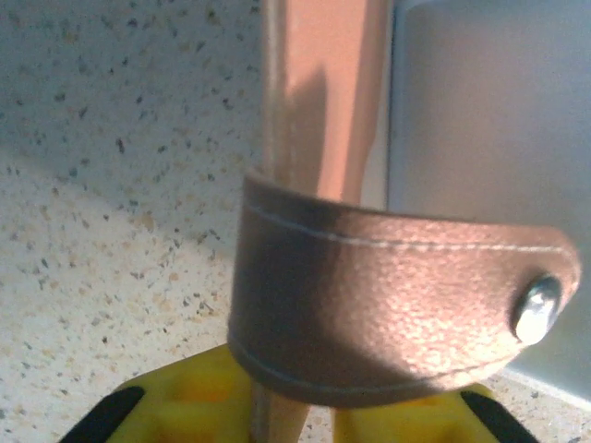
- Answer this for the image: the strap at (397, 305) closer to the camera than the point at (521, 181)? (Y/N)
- Y
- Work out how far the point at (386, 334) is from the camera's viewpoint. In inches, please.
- around 1.8 in
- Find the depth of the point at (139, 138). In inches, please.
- around 4.3 in
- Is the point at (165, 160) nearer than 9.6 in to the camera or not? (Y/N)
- Y
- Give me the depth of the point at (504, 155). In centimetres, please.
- around 11.9 cm
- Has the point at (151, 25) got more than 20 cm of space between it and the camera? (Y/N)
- N
